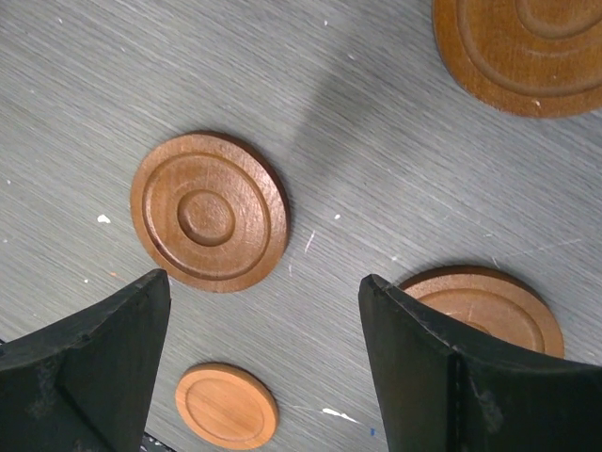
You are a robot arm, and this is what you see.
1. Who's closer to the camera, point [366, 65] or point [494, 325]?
point [366, 65]
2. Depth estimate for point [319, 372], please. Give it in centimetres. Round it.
about 30 centimeters
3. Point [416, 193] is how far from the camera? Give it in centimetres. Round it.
about 24 centimeters
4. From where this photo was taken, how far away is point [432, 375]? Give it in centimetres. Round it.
about 9 centimeters
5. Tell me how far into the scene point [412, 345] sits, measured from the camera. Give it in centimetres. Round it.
about 10 centimeters
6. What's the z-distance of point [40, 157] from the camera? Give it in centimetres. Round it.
about 28 centimeters
